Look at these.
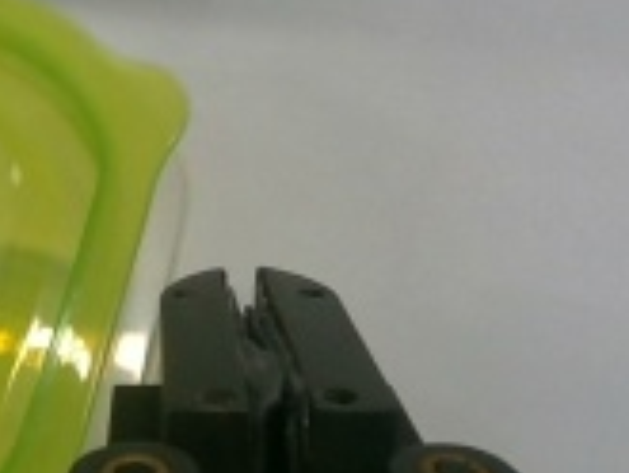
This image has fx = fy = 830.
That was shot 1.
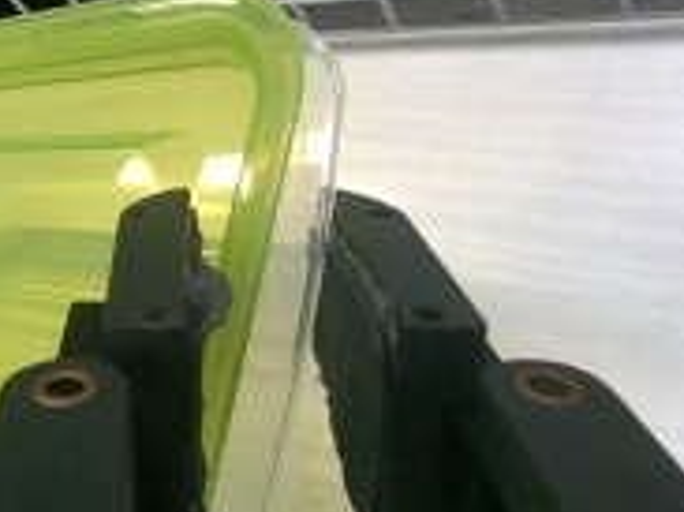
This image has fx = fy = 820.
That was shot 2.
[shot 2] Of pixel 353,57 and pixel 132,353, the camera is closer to pixel 132,353.
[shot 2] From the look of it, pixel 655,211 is 15.2 cm from the camera.
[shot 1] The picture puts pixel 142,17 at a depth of 20.4 cm.
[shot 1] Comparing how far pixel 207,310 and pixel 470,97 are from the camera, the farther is pixel 470,97.
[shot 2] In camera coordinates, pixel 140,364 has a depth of 7.4 cm.
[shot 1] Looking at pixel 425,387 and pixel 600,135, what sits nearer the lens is pixel 425,387.
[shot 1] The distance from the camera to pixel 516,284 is 16.3 cm.
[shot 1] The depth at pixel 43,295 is 16.0 cm.
